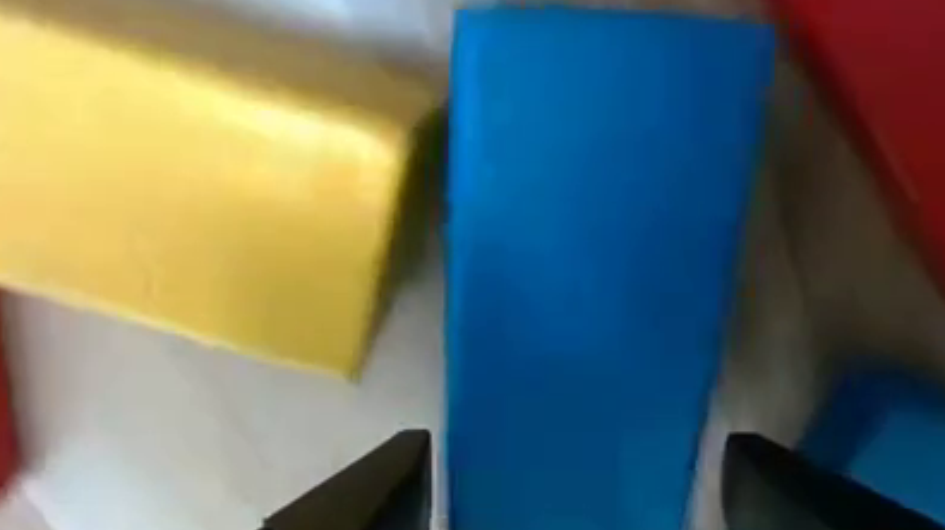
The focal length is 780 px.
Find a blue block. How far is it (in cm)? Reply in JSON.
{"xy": [605, 133], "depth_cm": 7.9}
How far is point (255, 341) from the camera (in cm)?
8.2
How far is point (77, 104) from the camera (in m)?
0.073
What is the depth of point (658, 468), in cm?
9.3
